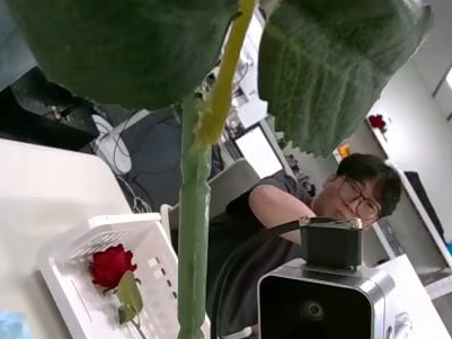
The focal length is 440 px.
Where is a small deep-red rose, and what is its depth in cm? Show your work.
Location: (109, 267)
Edges: (92, 273), (132, 261)
Span in the image = sqrt((132 - 92)^2 + (273 - 261)^2) = 42 px
Real span: about 6.9 cm
Distance from the camera = focal length * real span / span in the image = 440 * 6.9 / 42 = 72.3 cm
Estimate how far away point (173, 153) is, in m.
3.923
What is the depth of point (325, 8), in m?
0.079
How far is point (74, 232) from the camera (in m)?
0.636
